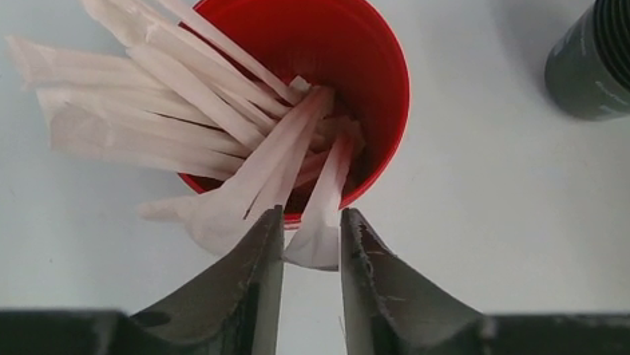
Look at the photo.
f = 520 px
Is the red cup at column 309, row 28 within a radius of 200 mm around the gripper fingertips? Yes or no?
Yes
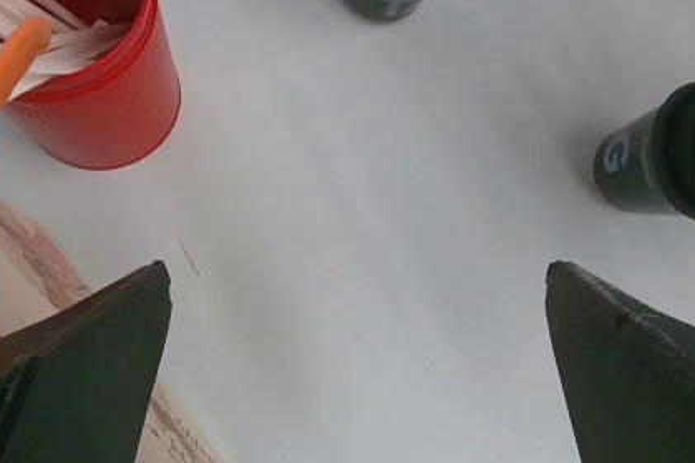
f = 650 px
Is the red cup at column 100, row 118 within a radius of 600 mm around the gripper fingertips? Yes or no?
Yes
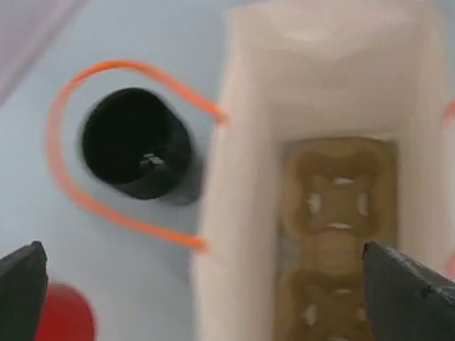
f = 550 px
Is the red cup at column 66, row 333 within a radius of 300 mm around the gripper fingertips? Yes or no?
No
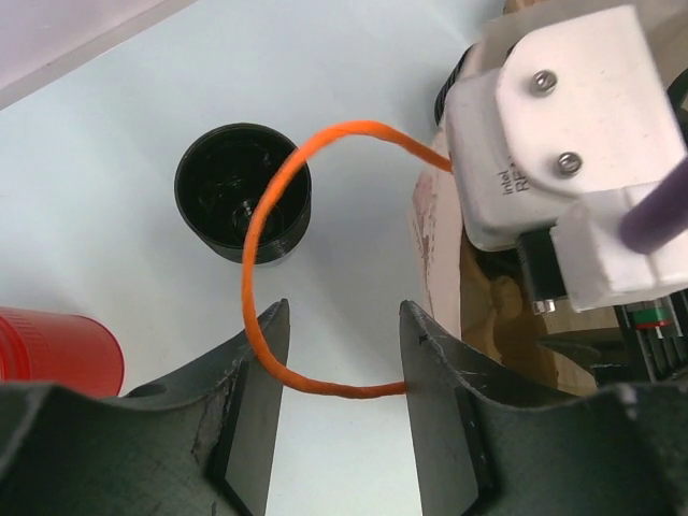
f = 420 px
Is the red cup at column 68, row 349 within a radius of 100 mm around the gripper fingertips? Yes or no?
No
